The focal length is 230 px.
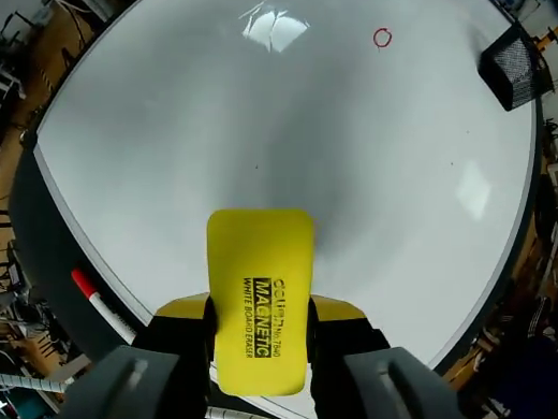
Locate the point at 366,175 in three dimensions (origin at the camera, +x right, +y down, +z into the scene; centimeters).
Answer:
(6.7, -2.5, 16.3)

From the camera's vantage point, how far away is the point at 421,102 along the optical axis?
16.2 centimetres

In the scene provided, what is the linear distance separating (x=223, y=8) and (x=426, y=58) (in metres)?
0.223

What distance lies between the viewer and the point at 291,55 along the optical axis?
0.163 m

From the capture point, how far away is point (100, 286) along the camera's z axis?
171 mm

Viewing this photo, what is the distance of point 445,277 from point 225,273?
19.5cm

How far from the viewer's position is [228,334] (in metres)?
0.094

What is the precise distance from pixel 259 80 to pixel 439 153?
0.171m

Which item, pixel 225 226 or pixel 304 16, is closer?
pixel 225 226

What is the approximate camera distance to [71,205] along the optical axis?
0.167m

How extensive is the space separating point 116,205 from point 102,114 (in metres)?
0.102

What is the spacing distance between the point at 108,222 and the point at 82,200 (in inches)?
1.93

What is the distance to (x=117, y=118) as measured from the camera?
0.166 metres

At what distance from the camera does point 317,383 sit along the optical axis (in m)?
0.068

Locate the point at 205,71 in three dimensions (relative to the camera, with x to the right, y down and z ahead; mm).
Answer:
(-63, -121, 164)

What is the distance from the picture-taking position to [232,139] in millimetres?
164

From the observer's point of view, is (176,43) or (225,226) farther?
(176,43)

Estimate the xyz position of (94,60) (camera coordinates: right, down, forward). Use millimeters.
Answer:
(-231, -189, 167)

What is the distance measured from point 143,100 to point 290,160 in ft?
0.488

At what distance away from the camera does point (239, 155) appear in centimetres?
16.4

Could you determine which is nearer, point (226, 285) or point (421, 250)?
point (226, 285)
